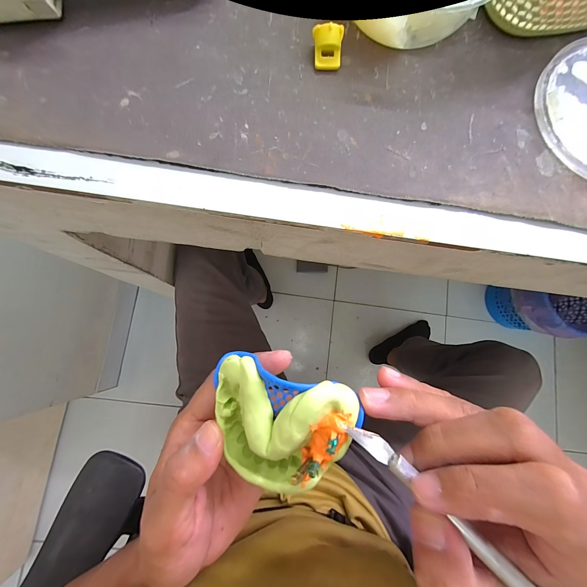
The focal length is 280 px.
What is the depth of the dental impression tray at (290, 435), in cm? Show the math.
Endpoints: (215, 417), (363, 417)
True size ≈ 7.0 cm
Size in the image = 363 − 215 = 148 px
Depth = focal length × true size / size in the image = 280 × 7.0 / 148 = 13.2 cm
